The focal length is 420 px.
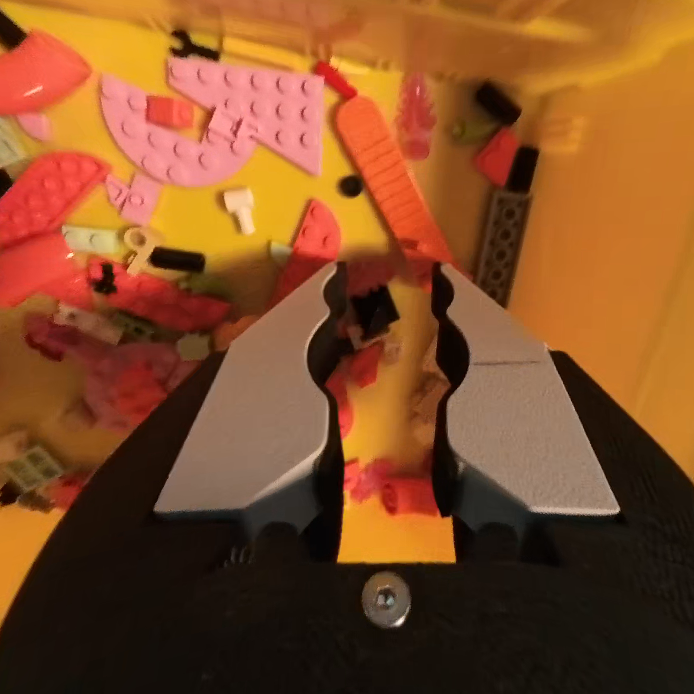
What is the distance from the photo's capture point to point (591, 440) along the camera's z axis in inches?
2.82

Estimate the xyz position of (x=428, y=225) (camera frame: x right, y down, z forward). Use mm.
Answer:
(31, -46, 152)

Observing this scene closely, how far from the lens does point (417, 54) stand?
117 millimetres

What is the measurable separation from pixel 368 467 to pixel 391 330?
6.9 centimetres

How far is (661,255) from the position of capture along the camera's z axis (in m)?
0.096

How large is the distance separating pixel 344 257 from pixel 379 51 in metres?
0.069

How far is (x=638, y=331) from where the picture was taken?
104mm

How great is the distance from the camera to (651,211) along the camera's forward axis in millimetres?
99

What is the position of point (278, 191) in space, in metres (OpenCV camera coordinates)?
(-0.024, -0.056, 0.150)

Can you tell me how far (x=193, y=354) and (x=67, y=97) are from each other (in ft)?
0.304

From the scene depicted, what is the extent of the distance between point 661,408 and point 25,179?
0.197m

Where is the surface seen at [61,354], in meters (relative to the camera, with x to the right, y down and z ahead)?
(-0.105, 0.001, 0.172)

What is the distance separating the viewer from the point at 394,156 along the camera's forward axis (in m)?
0.142

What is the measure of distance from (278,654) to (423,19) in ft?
0.403

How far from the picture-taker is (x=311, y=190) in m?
0.150

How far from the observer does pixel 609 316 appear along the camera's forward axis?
114 millimetres

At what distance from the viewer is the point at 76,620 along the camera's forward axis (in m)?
0.059
